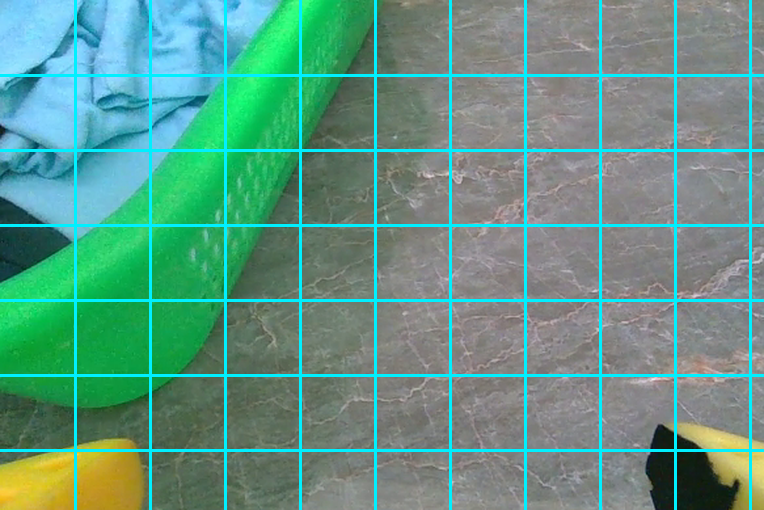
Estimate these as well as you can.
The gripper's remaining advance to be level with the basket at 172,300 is 5.5 cm.
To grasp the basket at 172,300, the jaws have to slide left.
